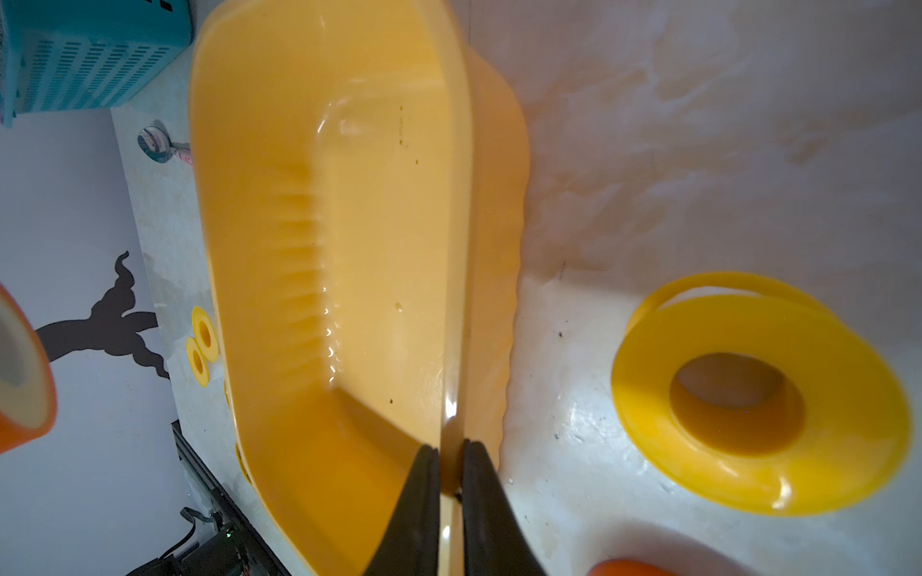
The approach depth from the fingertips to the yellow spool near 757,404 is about 1.2 cm.
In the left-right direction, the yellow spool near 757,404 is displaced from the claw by 9.5 cm right.
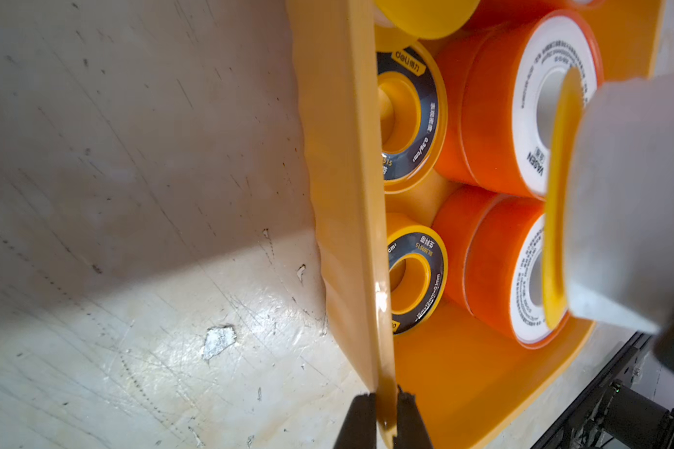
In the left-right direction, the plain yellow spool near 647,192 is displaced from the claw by 4.3 cm right.
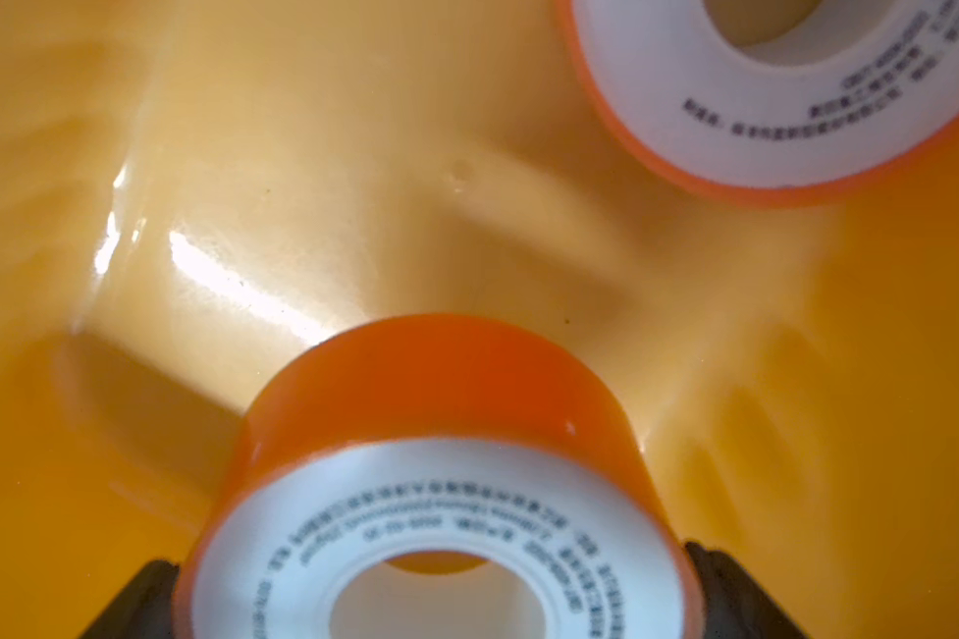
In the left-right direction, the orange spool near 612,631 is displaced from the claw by 2.5 cm right.
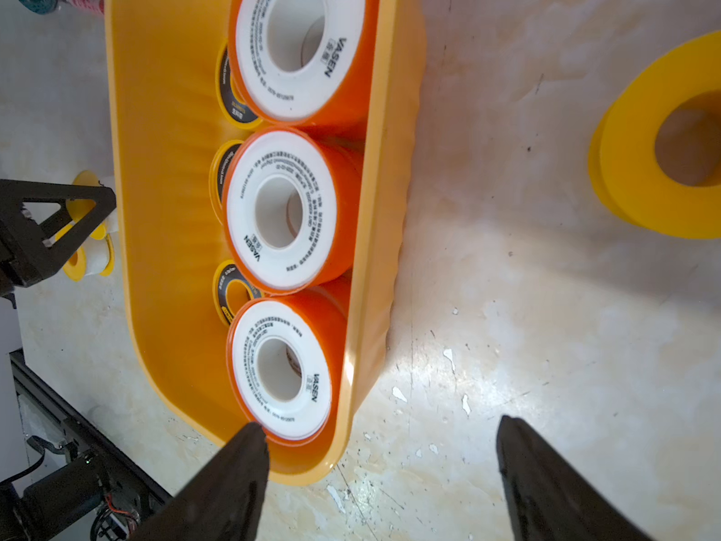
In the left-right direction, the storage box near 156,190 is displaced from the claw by 14.3 cm left.
